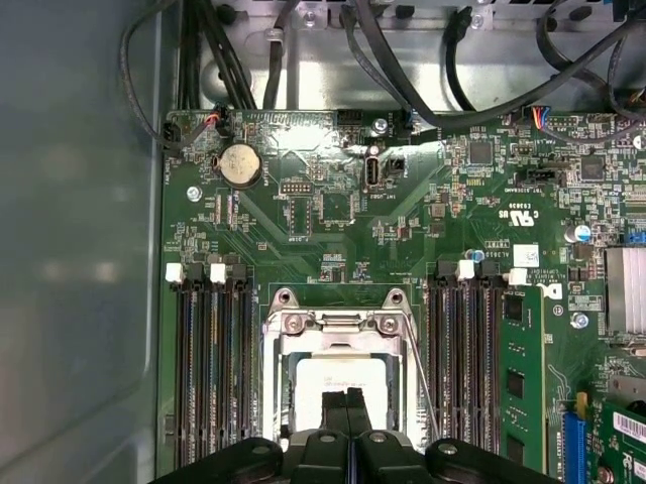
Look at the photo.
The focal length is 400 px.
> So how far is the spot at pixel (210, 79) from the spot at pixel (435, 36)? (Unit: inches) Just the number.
5.0
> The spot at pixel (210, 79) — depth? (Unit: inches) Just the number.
8.7
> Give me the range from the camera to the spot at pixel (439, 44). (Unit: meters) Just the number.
0.222
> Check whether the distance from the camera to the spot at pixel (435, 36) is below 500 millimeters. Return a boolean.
True
